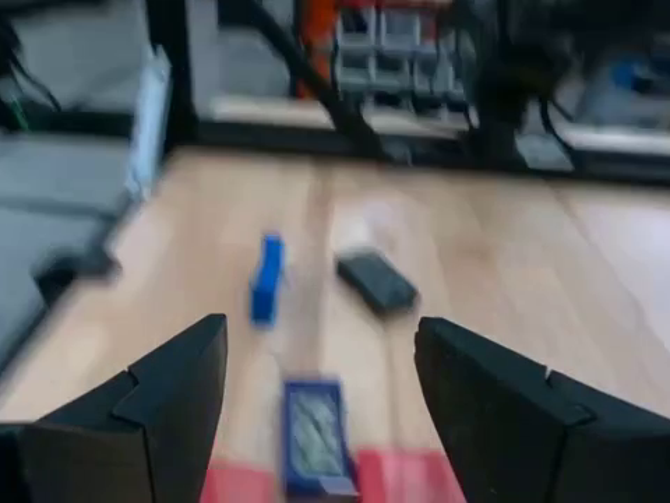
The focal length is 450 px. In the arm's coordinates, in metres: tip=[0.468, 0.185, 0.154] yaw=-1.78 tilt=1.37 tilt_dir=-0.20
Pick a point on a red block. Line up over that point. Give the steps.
Red block: at (402, 475)
Spot straight below the gripper: below the image
Offset right in the image: about 0.045 m
Offset up in the image: about 0.037 m
Image right, in the arm's axes = (cos(yaw), sin(yaw)) = (cos(-1.78), sin(-1.78)) = (-0.208, -0.978)
Image up, in the arm's axes = (-sin(yaw), cos(yaw)) = (0.978, -0.208)
Move = offset right * image right + offset up * image up = 0.045 * (-0.208, -0.978) + 0.037 * (0.978, -0.208) = (0.027, -0.052) m
Target = tip + move = (0.468, 0.185) + (0.027, -0.052) = (0.495, 0.133) m
Distance to move = sqrt(0.027^2 + (-0.052)^2) = 0.059 m
Lined up already (within 0.02 m)? 0.059 >= 0.02, so no
